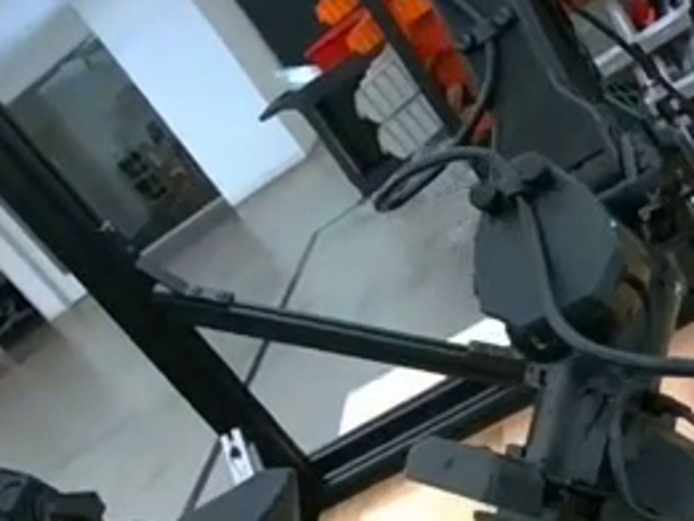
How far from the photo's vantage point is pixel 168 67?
541.8cm

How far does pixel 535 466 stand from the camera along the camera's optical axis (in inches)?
13.75

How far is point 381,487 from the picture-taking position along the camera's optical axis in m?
0.70

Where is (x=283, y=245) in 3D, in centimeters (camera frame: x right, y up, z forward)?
(-35.7, 7.4, 502.5)

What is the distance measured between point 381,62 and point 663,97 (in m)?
0.94

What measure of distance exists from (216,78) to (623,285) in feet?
17.36

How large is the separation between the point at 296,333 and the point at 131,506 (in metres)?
2.93

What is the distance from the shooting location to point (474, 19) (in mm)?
440

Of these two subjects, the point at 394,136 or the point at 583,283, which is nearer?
the point at 583,283

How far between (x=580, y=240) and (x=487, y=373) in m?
0.33

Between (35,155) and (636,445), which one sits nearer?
(636,445)

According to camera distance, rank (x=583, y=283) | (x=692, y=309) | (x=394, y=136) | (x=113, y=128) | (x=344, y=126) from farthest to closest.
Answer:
(x=113, y=128) > (x=344, y=126) > (x=394, y=136) > (x=692, y=309) > (x=583, y=283)

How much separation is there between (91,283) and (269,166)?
4964mm

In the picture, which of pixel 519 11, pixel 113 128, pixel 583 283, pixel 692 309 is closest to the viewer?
pixel 583 283

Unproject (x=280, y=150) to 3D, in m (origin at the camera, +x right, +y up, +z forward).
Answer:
(-0.406, 0.680, 5.562)

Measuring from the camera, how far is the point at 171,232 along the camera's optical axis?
18.850 ft

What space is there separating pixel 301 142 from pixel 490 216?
205.73 inches

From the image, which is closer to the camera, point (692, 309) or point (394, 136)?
point (692, 309)

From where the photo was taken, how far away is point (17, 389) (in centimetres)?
543.6

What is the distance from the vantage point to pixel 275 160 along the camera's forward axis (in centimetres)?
557.7

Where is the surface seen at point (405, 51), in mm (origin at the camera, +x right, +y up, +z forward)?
(178, 610, 2611)

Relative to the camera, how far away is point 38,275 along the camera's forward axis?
5.53 m

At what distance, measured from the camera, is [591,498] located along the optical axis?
0.36 meters
